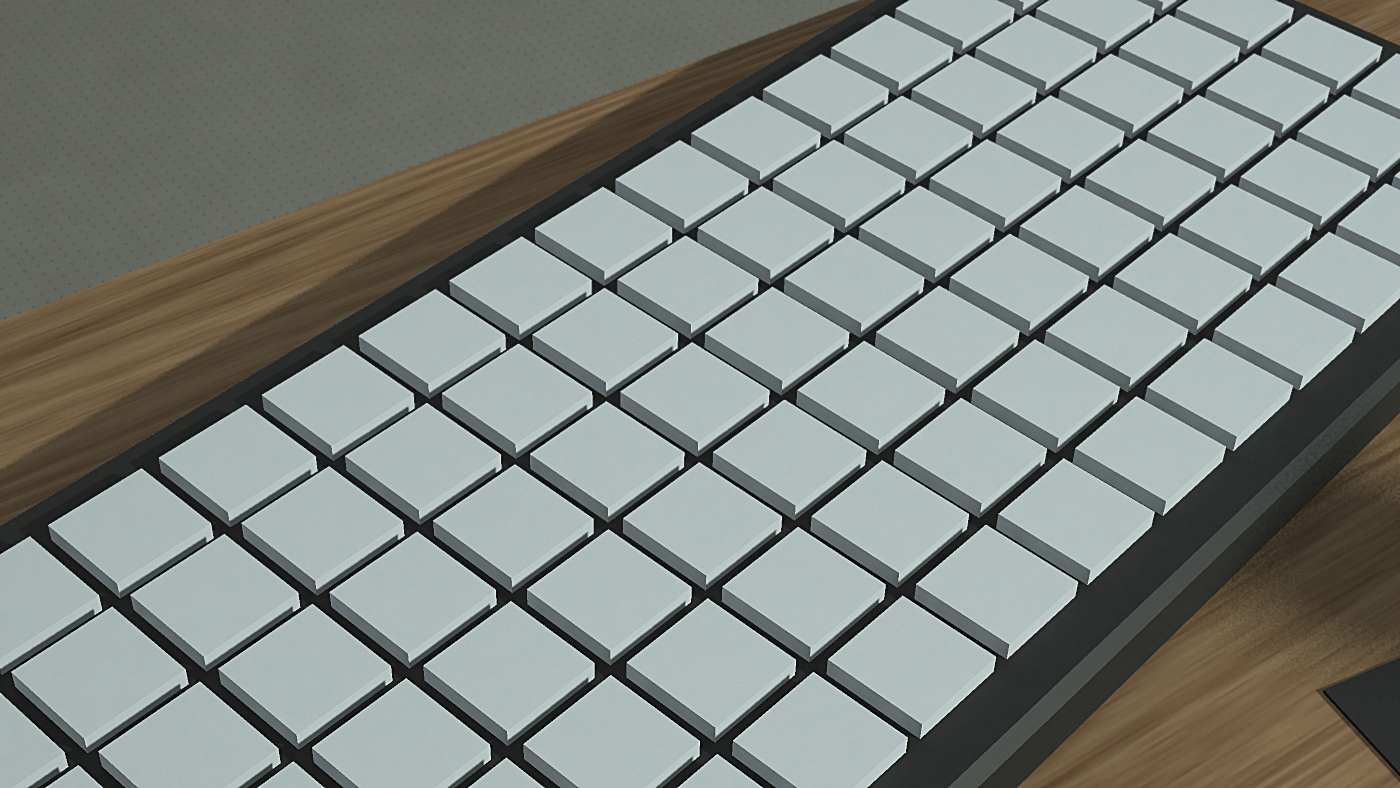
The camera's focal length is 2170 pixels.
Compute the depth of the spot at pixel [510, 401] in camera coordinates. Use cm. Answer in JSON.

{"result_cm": 32.6}

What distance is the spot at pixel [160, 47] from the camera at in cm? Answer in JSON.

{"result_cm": 167.7}

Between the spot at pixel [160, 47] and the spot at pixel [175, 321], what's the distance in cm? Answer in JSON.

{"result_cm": 137.8}

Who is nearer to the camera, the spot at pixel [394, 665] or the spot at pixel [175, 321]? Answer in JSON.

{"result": "spot at pixel [394, 665]"}

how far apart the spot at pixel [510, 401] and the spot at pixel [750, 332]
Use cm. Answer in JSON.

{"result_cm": 4.0}

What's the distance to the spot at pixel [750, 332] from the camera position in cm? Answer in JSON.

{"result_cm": 33.9}

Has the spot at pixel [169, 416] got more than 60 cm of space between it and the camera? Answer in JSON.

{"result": false}

